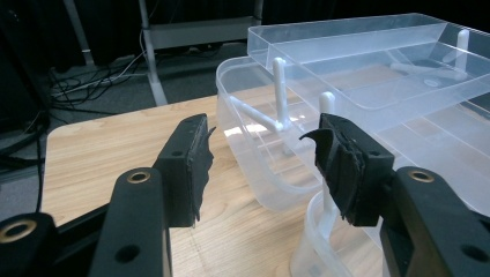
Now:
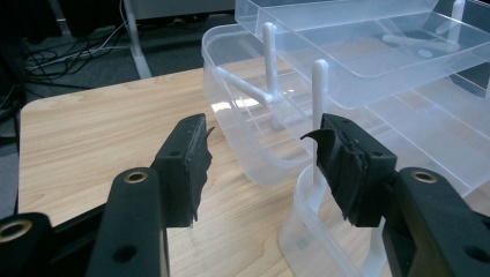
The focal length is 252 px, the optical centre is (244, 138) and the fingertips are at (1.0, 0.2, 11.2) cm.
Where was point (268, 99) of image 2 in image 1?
[279, 128]
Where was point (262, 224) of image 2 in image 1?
[274, 251]
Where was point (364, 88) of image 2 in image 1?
[369, 118]
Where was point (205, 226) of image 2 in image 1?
[216, 251]
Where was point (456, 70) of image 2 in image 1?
[466, 97]
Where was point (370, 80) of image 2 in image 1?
[375, 111]
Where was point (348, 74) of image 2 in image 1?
[354, 106]
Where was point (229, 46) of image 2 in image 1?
[241, 76]
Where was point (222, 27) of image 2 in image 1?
[235, 59]
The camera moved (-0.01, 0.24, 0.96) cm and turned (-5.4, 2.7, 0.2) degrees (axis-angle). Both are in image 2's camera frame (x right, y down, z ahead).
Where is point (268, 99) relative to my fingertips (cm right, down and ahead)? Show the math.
Same point in image 1: (279, 128)
Lens distortion: small
Without the rotation = (279, 128) rotated by (5.4, -2.7, -0.2) degrees = (267, 104)
Shift in y = 104 - 99 = 5 px, too small to triangulate
Depth: about 21.4 cm
Right of the camera = (x - centre x) * depth / focal length = (268 - 244) * 21.4 / 252 = 2.0 cm
Down from the camera = (y - centre y) * depth / focal length = (99 - 138) * 21.4 / 252 = -3.3 cm
From the fingertips = (right, down, depth) - fingertips = (2.0, -3.3, 21.4) - (1.0, 0.2, 11.2) = (1.0, -3.5, 10.2) cm
Between the fingers? no
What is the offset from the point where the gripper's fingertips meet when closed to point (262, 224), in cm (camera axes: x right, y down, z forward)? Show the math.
Same point in image 1: (274, 251)
Lens distortion: small
Without the rotation = (274, 251) rotated by (5.4, -2.7, -0.2) degrees = (261, 223)
Shift in x = 261 - 262 = -1 px, too small to triangulate
Depth: about 28.6 cm
Right of the camera = (x - centre x) * depth / focal length = (262 - 244) * 28.6 / 252 = 2.0 cm
Down from the camera = (y - centre y) * depth / focal length = (224 - 138) * 28.6 / 252 = 9.8 cm
From the fingertips = (right, down, depth) - fingertips = (2.0, 9.8, 28.6) - (1.0, 0.2, 11.2) = (1.0, 9.6, 17.4) cm
Between the fingers? no
